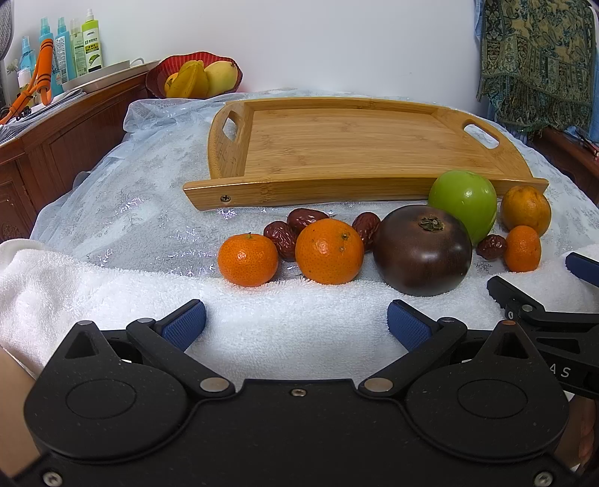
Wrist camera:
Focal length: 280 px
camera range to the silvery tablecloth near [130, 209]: 23.2 centimetres
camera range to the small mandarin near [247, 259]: 15.5 centimetres
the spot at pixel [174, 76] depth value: 49.5 centimetres
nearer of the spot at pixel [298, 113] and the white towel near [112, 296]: the white towel near [112, 296]
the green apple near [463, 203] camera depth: 17.3 centimetres
